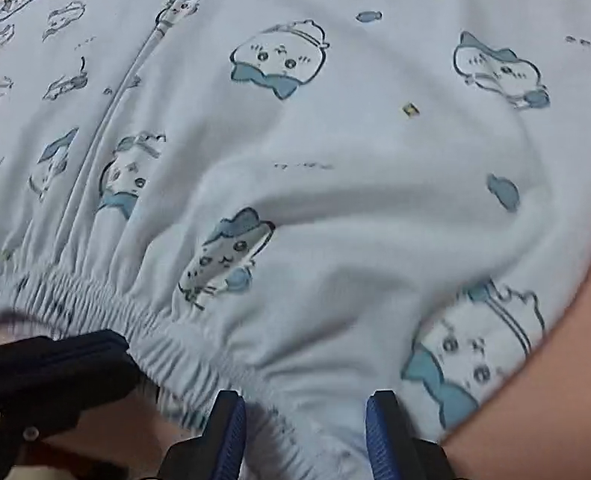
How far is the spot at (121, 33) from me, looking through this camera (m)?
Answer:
0.249 m from the camera.
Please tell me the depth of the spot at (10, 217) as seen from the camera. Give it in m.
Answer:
About 0.197 m.
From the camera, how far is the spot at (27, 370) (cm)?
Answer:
10.9 cm from the camera.
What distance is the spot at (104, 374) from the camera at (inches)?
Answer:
It's roughly 4.8 in from the lens.
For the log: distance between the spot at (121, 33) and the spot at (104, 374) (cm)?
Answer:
It's about 21.6 cm.
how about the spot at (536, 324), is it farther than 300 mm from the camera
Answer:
No.
